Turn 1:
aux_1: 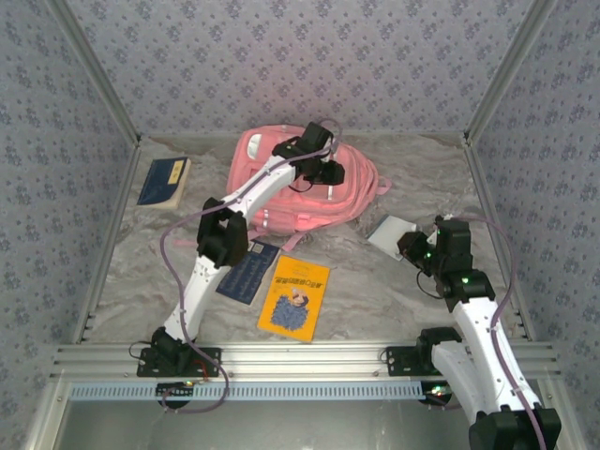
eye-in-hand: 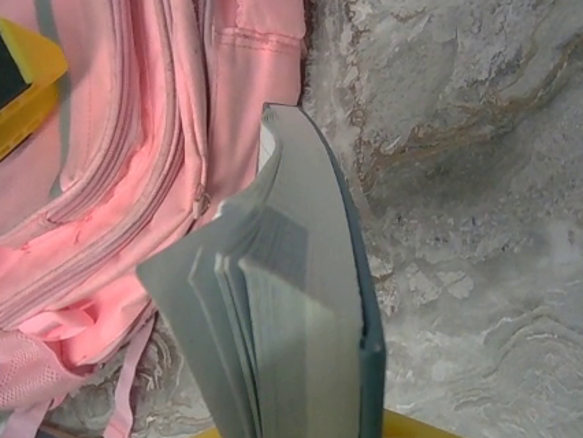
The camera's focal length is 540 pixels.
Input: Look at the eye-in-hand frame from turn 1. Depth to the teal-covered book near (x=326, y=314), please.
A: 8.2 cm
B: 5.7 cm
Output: B
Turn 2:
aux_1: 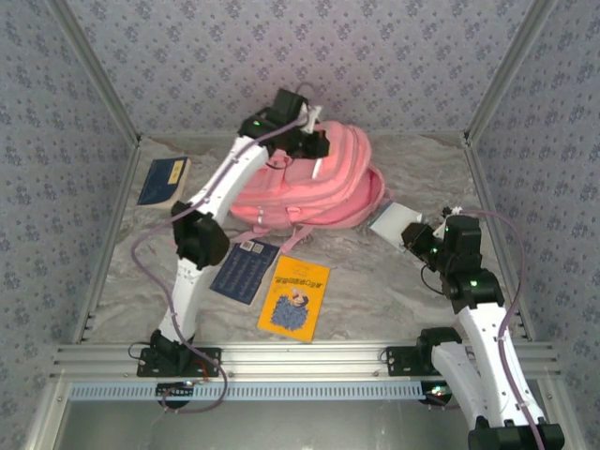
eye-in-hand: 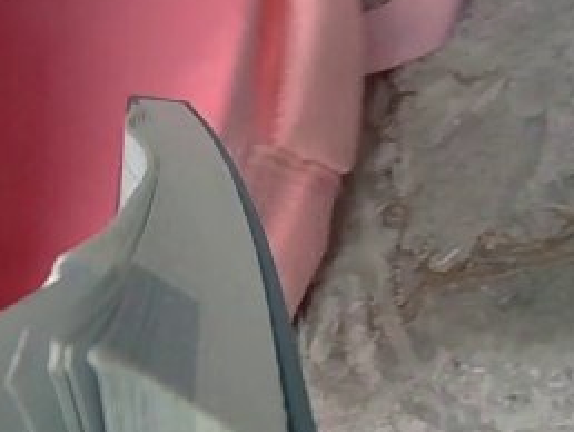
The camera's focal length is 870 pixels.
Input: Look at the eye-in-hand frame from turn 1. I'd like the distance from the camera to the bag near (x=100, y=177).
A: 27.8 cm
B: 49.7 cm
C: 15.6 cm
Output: A
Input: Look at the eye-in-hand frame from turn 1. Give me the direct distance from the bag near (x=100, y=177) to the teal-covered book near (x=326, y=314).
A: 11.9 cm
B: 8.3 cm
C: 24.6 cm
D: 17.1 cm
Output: C
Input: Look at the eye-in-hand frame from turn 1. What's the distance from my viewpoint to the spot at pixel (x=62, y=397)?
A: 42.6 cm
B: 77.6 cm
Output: A
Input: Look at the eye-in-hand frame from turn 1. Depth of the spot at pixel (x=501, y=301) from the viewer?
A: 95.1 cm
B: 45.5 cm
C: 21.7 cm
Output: C
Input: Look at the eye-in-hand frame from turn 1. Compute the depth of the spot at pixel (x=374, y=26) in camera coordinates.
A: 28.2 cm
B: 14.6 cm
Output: A
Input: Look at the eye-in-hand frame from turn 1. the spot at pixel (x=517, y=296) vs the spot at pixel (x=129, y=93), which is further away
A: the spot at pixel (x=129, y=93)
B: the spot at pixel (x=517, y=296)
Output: A
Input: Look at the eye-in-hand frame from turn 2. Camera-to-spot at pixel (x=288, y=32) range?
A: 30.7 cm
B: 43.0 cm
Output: A
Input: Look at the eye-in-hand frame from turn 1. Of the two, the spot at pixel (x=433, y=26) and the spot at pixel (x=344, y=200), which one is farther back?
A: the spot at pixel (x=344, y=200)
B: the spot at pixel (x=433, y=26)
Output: B
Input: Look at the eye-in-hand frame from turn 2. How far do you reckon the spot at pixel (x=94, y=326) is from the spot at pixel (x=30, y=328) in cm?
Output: 0.5 cm
